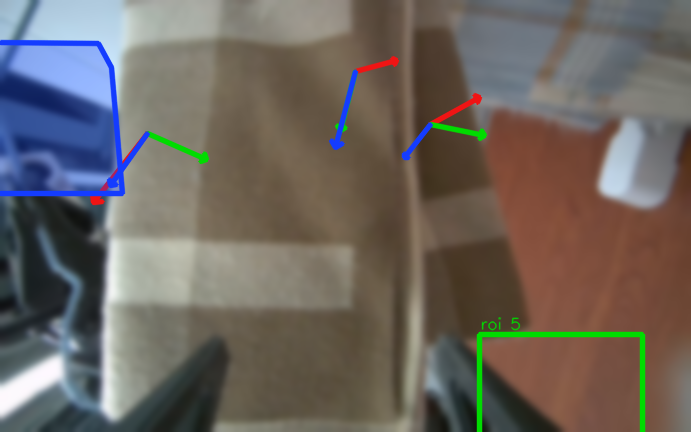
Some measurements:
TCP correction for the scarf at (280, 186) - left 2.7cm, up 4.6cm
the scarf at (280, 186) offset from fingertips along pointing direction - 4.7cm
